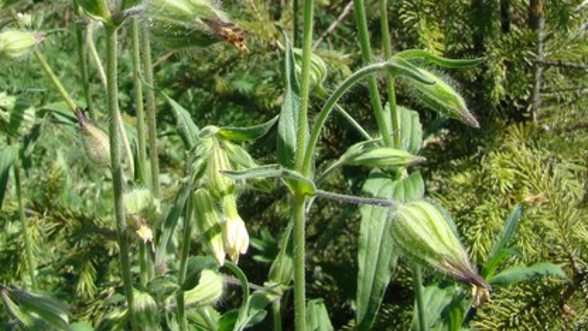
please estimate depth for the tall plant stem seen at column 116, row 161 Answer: 280 mm.
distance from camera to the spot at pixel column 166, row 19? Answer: 292 mm.
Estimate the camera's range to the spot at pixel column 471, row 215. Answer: 371 mm.
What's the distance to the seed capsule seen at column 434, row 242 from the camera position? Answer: 283 mm.
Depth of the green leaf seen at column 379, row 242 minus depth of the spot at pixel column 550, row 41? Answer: -126 mm.
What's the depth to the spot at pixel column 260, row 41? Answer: 442 mm.
